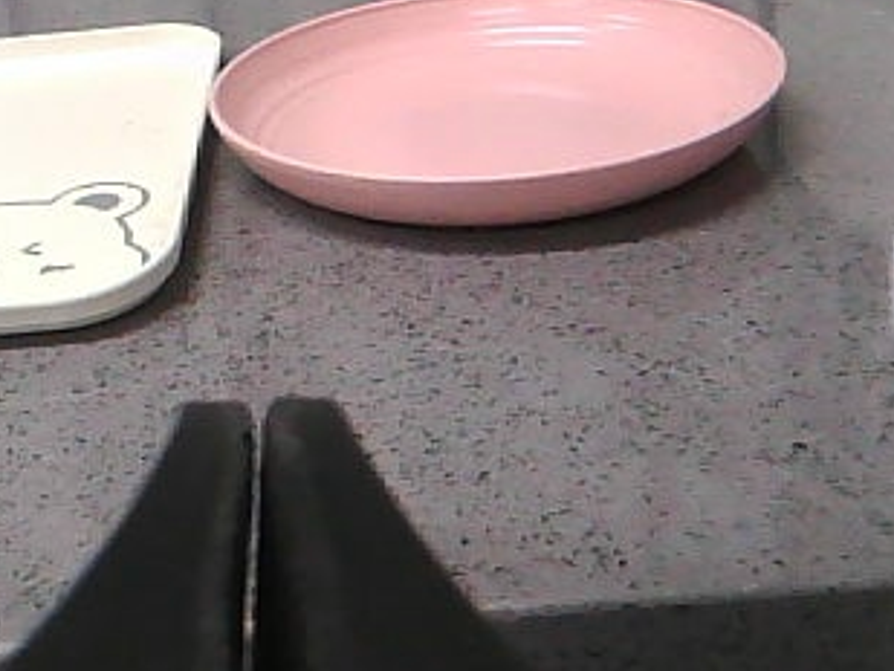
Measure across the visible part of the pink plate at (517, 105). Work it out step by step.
Physical size ~ 18.8 cm
Endpoints: (212, 105), (768, 105)
Size in the image = 768 - 212 = 556 px
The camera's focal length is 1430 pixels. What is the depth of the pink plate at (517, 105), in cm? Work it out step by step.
Distance = focal length * physical size / size in the image = 1430 * 18.8 / 556 = 48.4 cm
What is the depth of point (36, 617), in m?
0.304
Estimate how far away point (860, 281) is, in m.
0.394
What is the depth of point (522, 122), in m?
0.514
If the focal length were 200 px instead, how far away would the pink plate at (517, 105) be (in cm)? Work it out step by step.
Distance = focal length * physical size / size in the image = 200 * 18.8 / 556 = 6.8 cm
